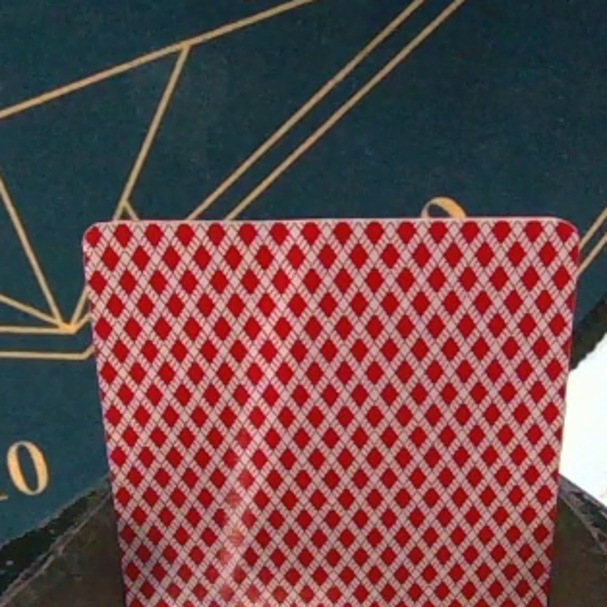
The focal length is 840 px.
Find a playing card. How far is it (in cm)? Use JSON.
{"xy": [335, 352], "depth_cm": 10.9}
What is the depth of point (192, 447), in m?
0.113
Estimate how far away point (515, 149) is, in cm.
23.1
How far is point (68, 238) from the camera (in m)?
0.231
